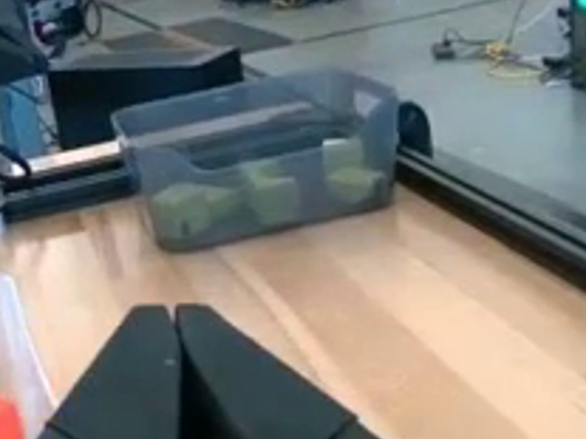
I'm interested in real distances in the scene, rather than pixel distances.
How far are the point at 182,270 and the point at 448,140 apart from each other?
9.201 feet

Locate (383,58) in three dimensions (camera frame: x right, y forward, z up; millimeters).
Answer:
(390, 4375, 745)

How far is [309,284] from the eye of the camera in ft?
1.925

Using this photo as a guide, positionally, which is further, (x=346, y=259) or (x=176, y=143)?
(x=176, y=143)

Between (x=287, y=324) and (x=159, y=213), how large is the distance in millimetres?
151

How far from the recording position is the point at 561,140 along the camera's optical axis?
3.207 metres

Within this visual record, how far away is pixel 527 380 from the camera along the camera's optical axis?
46.6cm

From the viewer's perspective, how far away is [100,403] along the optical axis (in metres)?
0.075

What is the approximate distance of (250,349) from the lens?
90 mm

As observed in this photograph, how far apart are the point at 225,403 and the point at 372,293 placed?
489mm

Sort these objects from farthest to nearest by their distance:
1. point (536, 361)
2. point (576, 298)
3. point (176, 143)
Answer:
point (176, 143), point (576, 298), point (536, 361)

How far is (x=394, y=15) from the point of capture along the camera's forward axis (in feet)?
16.010

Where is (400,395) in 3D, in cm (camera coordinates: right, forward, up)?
(4.9, 46.4, -8.5)

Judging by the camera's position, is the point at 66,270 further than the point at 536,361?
Yes

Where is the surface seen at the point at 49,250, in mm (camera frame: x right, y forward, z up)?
(-187, 684, -24)

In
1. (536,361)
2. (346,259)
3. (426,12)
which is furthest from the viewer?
(426,12)

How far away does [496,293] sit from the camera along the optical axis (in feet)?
1.812

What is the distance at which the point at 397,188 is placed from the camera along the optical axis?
0.724 metres

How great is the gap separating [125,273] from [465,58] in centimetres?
385.0

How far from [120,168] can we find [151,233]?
0.133m

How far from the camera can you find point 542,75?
393.0 centimetres
